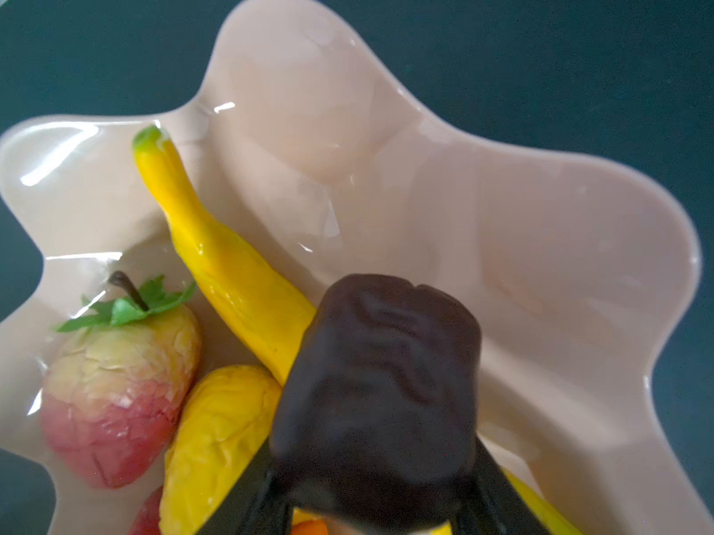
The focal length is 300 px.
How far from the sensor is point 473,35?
118mm

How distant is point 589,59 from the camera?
11.1cm

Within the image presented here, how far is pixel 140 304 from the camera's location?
120 mm

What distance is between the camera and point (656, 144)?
0.362ft

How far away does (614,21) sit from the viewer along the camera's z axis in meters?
0.108

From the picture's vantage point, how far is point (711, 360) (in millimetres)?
114

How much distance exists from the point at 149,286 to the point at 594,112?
0.192 meters

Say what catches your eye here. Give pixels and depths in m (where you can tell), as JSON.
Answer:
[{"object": "wavy pink dish", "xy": [531, 231]}, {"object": "banana", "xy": [214, 259], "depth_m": 0.109}, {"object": "strawberry", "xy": [113, 394], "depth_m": 0.108}]

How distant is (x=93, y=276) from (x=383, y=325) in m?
0.136

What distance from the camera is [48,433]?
4.40 inches

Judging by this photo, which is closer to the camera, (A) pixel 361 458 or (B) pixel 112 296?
(A) pixel 361 458

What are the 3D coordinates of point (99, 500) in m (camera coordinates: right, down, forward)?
(-0.116, 0.098, 0.142)

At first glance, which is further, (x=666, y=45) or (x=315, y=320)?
(x=666, y=45)

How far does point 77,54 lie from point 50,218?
9.6cm

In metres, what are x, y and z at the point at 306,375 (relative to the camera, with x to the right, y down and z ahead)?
(-0.012, 0.024, 0.073)

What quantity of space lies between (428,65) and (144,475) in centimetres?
20.8

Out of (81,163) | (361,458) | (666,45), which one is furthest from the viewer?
(81,163)

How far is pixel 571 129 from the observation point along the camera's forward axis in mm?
115
